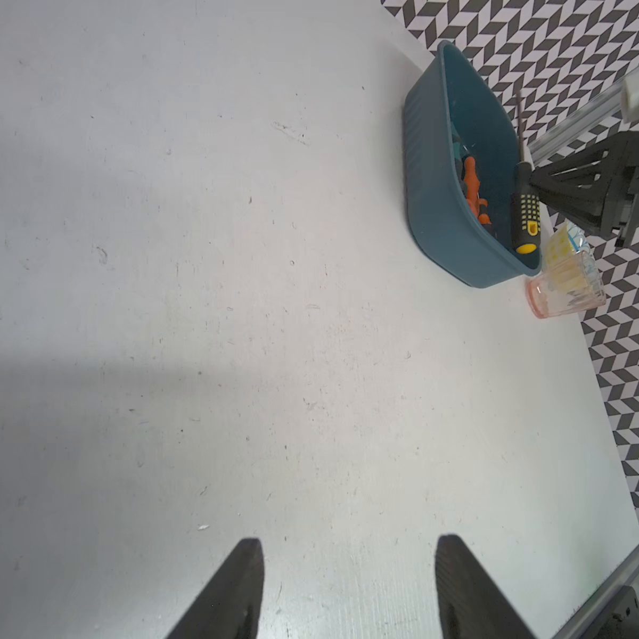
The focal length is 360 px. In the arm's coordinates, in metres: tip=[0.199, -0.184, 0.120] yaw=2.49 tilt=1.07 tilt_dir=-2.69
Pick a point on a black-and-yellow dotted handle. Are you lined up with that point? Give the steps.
Black-and-yellow dotted handle: at (524, 221)
Spot straight below the gripper: (186, 525)
Gap right in the image ≈ 0.292 m
Gap up in the image ≈ 0.270 m
Image right, in the arm's axes = (cos(yaw), sin(yaw)) = (cos(2.49), sin(2.49)) = (-0.795, 0.606)
Image up, in the arm's axes = (-sin(yaw), cos(yaw)) = (-0.606, -0.795)
Move = gap right · image right + gap up · image up = 0.292 · (-0.795, 0.606) + 0.270 · (-0.606, -0.795) = (-0.396, -0.038) m
Target = tip + move = (0.199, -0.184) + (-0.396, -0.038) = (-0.197, -0.222) m
Length of the move = √((-0.396)² + (-0.038)²) = 0.398 m
Lined up (within 0.02 m)? 0.398 ≥ 0.02, so no
